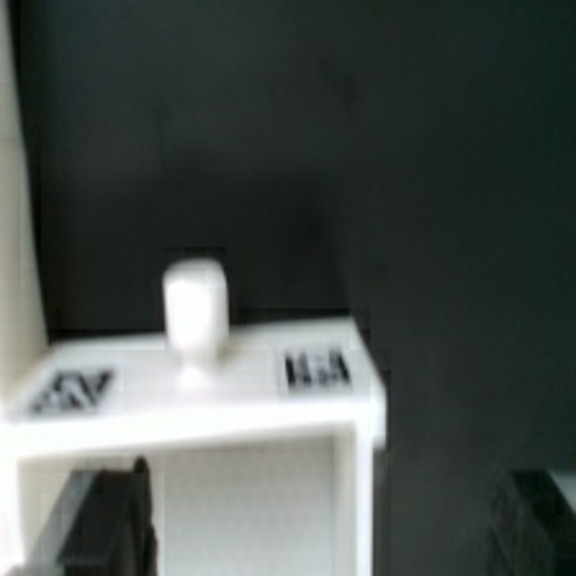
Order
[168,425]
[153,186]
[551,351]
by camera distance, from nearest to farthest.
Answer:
[168,425], [153,186], [551,351]

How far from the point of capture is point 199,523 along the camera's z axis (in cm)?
16.8

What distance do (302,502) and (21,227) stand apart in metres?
0.120

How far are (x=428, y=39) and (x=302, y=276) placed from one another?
0.223 ft

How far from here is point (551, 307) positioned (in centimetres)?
16.9

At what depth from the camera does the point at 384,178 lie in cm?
15.6

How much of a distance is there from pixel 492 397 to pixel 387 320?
0.051 meters

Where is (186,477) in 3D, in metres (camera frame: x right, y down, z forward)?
(-0.043, 0.044, 0.164)

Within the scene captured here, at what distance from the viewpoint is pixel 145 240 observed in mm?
153

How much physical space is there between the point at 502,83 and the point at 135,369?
0.148 meters

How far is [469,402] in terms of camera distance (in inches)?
6.77

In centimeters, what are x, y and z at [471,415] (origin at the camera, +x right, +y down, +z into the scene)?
(7.6, 3.1, 17.3)

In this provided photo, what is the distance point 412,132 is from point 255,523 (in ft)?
0.357

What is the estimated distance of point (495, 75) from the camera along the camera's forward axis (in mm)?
154

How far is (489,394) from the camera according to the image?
17.2 centimetres

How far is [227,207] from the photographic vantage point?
15.3 cm

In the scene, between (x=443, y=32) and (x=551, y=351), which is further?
(x=551, y=351)

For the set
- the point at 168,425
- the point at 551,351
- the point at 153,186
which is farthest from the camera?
the point at 551,351

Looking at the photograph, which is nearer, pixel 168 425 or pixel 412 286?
pixel 168 425

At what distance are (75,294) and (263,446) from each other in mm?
79

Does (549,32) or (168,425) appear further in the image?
(549,32)

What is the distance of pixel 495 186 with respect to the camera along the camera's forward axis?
160 mm

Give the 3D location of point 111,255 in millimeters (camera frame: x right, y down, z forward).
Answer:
(-67, -6, 153)
